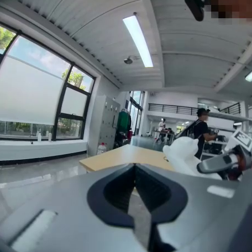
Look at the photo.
Q: I'd like the distance from the camera to the spot at (124, 129).
Options: 22.7 feet | 12.2 feet
A: 12.2 feet
Q: depth check: the spot at (85, 117) vs the spot at (168, 50), which is farther
Options: the spot at (85, 117) | the spot at (168, 50)
A: the spot at (85, 117)
Q: Compare the depth of the spot at (119, 62) and the spot at (125, 133). Which is farther?
Options: the spot at (125, 133) | the spot at (119, 62)
A: the spot at (125, 133)
Q: When you look at this photo, can you tell me which of the two, the spot at (73, 118) or the spot at (127, 120), is positioned farther away from the camera that took it?
Options: the spot at (73, 118) | the spot at (127, 120)
A: the spot at (127, 120)
Q: What is the Euclidean distance between the spot at (168, 50) and the spot at (125, 133)?
Options: 25.7 feet | 17.1 feet | 11.3 feet | 7.5 feet
A: 11.3 feet
